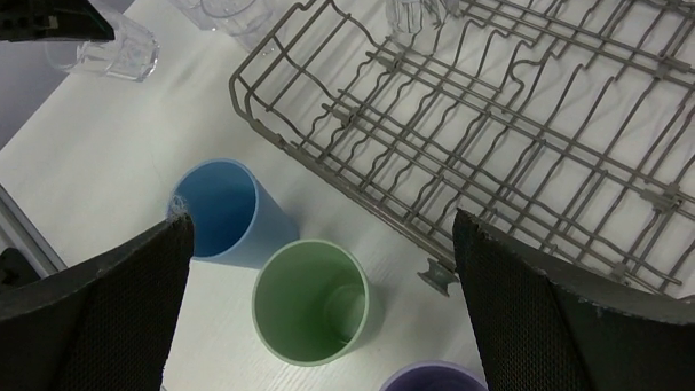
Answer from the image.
[request] Where would the dish rack at (546, 124) land, top or bottom, once the image is given a quarter-turn counterclockwise?
[A] top
[B] bottom
[reply] [A]
[request] Should a hand pushing the blue cup at (230, 211) toward the gripper rest on its right side, camera's view?
[A] no
[B] yes
[reply] [A]
